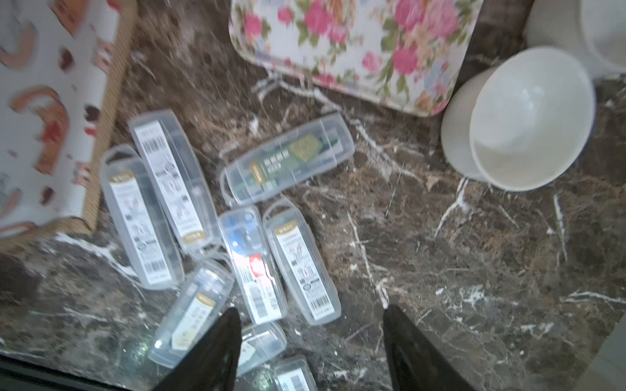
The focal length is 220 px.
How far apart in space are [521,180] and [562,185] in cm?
11.1

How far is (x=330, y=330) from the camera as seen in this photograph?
275 millimetres

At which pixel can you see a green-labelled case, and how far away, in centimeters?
(288,159), 21.4 centimeters

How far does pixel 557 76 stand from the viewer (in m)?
0.186

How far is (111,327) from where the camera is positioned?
0.259 metres

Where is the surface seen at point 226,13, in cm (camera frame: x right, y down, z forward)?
(-7.9, -15.7, 20.4)

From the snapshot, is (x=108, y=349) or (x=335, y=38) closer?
(x=335, y=38)

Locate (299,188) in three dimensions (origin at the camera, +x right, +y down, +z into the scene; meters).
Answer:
(-0.013, -0.006, 0.240)

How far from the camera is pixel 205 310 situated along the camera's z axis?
0.241m

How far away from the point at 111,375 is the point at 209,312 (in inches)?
6.45

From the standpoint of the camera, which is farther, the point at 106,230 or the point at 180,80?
the point at 106,230

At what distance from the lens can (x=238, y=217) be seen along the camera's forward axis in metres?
0.226

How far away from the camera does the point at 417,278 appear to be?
10.48 inches

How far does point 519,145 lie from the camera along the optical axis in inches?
9.02

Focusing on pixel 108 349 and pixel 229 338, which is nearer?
pixel 229 338

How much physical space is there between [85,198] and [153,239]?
0.078 meters

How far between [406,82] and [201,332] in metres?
0.333

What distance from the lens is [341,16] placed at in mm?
206
